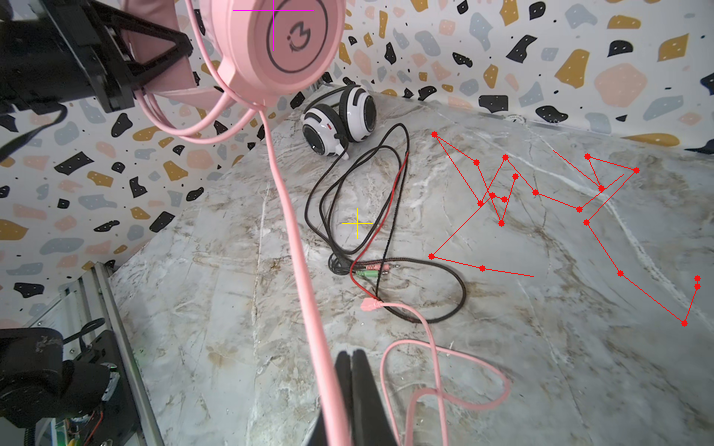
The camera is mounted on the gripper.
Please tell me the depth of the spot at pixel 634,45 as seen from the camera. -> The depth is 0.337 m.
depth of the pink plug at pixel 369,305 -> The pink plug at pixel 369,305 sits about 0.348 m away.
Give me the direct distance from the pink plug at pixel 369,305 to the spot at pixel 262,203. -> Looks like 0.316 m.
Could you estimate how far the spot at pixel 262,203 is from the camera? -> Maybe 0.532 m.
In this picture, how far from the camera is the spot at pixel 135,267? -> Roughly 0.533 m.
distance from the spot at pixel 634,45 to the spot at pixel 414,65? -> I get 0.345 m.
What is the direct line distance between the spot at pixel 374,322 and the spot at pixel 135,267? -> 0.530 m
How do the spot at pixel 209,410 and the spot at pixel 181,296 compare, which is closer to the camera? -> The spot at pixel 209,410, by the look of it.
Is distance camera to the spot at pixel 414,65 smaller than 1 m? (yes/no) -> Yes
